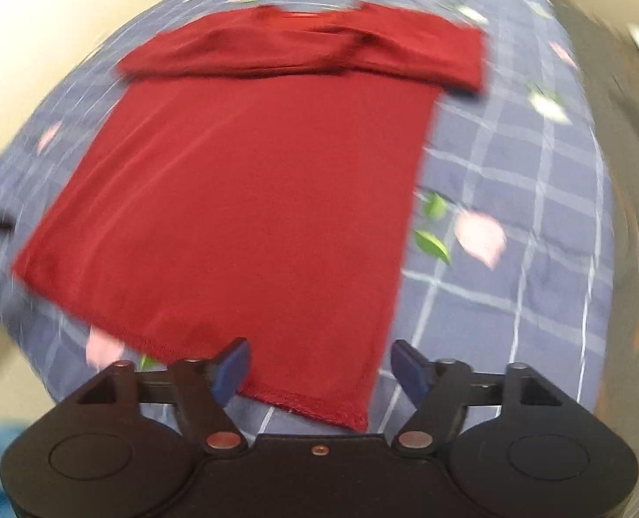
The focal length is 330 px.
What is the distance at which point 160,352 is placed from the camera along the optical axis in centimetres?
20.0

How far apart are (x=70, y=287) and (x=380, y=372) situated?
266mm

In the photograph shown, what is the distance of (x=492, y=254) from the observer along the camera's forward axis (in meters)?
0.226

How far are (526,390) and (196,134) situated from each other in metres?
0.317

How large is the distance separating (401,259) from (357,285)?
0.038 m

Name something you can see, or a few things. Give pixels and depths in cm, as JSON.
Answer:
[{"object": "bedspread", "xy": [512, 272], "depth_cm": 21.8}]

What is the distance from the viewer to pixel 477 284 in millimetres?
216

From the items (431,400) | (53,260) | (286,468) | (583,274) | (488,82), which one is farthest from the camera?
(488,82)

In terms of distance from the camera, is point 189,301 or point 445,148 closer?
point 189,301

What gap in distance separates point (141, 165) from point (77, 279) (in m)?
0.124

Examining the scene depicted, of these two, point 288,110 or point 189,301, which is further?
point 288,110

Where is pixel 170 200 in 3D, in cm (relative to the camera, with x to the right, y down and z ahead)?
(-12.5, -4.9, 25.2)

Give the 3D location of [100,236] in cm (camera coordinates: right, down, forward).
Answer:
(-19.6, -2.2, 24.6)

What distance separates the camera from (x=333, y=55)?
31.5 cm

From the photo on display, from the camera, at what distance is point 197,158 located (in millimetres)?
268

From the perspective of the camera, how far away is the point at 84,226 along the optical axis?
25.6 centimetres

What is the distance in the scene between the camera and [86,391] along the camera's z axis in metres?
0.068

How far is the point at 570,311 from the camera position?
0.655 feet
